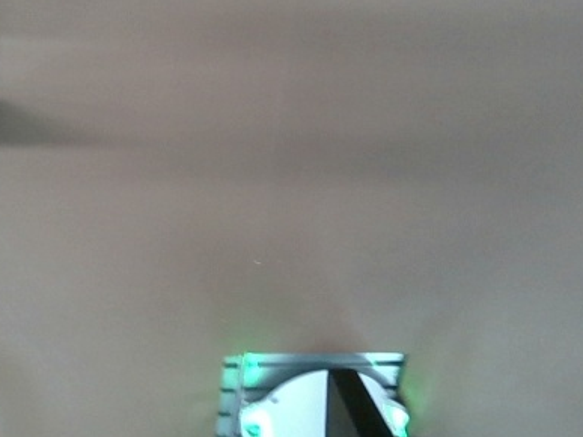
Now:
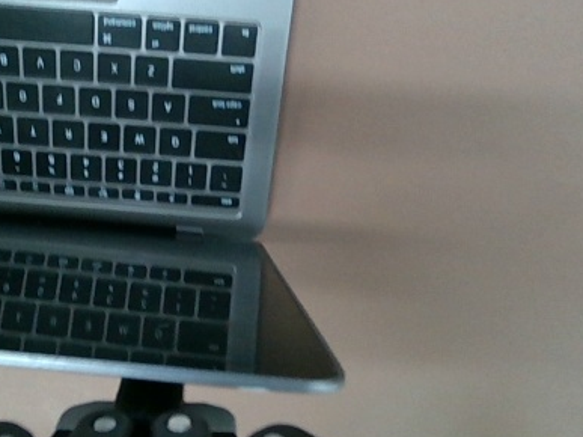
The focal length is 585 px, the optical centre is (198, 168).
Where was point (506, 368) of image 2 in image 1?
[194, 180]
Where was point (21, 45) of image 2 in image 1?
out of view
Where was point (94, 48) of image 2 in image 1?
out of view
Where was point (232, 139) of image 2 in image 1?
out of view
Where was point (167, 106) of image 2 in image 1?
out of view
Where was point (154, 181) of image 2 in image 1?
out of view
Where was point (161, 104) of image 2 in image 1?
out of view
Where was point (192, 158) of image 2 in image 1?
out of view
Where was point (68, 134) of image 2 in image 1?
out of view
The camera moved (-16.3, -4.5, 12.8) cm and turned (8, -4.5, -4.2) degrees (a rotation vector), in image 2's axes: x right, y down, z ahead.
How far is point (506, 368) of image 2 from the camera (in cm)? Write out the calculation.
In image 1: (194, 180)
Lens distortion: small
Without the rotation = (194, 180) rotated by (-8, 4.5, 4.2) degrees = (236, 264)
Shift in x = 236 - 506 = -270 px
Pixels from centre = 236 - 198 = 38 px
Depth = (focal length * move right - pixels from centre * move ahead) / shift = (585 * (-16.3) - 38 * 12.8) / (-270) = (-9535.5 - 486.4) / (-270) = -10021.9 / (-270) = 37.1 cm
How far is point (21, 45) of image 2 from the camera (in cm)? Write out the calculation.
In image 1: out of view, so can't triangulate
Depth: about 29.6 cm
